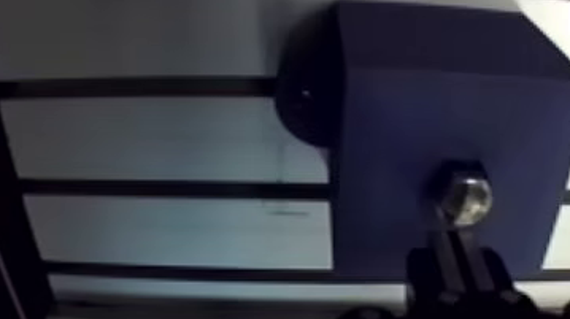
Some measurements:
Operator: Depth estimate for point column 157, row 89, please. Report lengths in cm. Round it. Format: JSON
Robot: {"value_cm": 25}
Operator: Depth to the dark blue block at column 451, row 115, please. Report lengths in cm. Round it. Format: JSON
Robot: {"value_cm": 17}
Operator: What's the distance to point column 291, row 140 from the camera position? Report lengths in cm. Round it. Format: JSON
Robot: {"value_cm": 26}
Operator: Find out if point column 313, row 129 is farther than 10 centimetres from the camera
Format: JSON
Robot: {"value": true}
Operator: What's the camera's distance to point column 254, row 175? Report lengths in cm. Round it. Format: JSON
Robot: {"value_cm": 27}
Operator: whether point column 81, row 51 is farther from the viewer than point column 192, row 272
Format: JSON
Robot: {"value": false}
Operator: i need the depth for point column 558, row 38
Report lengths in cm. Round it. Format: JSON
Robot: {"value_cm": 23}
